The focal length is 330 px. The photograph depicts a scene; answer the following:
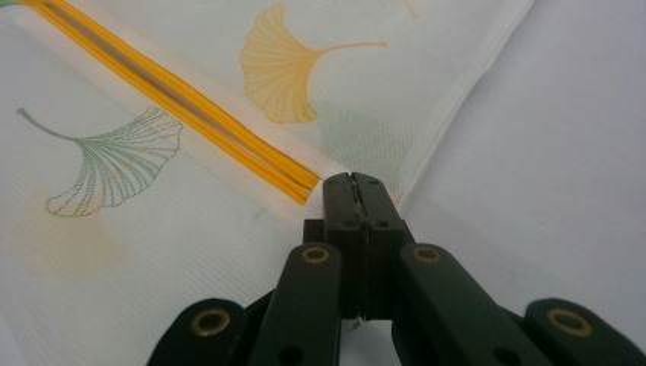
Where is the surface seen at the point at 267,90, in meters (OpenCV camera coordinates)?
(-0.021, -0.037, 0.130)

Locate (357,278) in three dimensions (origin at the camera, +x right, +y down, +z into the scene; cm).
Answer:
(0.8, 2.1, 7.3)

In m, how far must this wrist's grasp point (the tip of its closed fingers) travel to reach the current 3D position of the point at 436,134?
0.040

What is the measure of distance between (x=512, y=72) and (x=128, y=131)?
14.9cm

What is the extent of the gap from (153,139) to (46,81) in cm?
6.5

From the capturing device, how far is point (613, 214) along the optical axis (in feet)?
0.324

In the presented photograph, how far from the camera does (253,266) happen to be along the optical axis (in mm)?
104

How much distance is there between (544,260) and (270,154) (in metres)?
0.093

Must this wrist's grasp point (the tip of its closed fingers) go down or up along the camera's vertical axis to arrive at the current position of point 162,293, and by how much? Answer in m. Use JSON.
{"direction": "down", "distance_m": 0.026}

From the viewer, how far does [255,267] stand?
0.104 m

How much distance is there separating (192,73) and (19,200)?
0.262 ft

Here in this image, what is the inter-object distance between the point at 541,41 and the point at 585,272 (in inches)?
3.47

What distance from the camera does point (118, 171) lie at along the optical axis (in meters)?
0.122

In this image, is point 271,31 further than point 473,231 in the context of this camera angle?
Yes

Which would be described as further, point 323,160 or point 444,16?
point 444,16

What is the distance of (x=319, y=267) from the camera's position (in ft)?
0.205

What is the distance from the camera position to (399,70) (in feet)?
0.418

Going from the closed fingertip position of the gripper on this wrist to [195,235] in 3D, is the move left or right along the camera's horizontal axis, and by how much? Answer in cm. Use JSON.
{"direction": "left", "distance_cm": 5.1}

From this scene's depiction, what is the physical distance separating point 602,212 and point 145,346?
14.2 cm

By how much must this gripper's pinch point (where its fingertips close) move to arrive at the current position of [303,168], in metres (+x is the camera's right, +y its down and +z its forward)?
(-0.015, -0.013, -0.007)

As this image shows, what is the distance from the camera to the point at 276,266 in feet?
0.331

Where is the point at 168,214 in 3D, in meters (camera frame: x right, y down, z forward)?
(-0.053, 0.010, 0.113)

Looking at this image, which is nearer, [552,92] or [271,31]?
[552,92]

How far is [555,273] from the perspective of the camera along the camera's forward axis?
0.307 feet

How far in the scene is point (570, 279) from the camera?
0.303 ft
